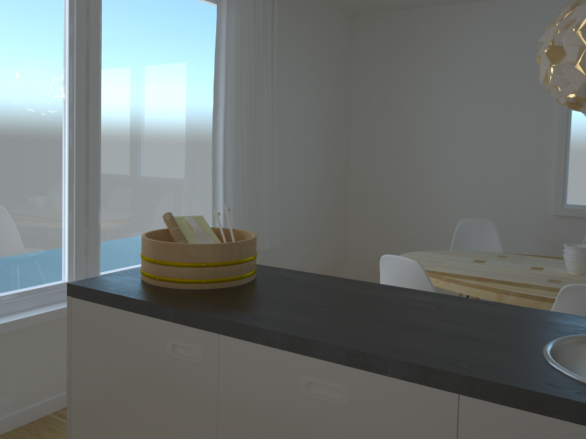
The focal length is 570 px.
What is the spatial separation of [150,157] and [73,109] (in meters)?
0.62

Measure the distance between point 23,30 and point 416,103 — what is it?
3.50 m

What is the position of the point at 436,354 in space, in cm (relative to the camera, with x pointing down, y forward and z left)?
(29, 122, -30)

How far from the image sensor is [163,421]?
1.57 m

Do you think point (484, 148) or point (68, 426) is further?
point (484, 148)

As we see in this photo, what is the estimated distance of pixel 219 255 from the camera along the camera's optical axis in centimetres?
172

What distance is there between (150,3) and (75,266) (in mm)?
1617

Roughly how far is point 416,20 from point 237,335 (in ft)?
14.6

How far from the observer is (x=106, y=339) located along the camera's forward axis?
1.67 m

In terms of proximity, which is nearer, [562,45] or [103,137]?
[562,45]

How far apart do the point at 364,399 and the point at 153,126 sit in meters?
2.65

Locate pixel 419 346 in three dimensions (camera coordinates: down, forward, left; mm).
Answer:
(279, 1268, -278)

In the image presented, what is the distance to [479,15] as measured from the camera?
4.82m

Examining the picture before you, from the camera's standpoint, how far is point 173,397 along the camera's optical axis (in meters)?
1.54

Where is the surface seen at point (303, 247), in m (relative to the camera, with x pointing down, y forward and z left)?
(0.24, 4.99, -0.09)

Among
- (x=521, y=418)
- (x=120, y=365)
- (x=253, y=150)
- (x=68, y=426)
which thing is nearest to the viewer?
(x=521, y=418)

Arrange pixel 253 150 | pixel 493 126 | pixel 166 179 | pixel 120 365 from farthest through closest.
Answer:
pixel 493 126 → pixel 253 150 → pixel 166 179 → pixel 120 365

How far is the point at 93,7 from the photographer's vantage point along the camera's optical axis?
2979mm

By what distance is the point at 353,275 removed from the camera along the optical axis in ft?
18.7

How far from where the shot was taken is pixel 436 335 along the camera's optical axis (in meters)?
1.35

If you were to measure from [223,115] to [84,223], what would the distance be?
1.21 m

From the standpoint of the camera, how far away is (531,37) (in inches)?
182

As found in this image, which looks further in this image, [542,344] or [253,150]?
[253,150]
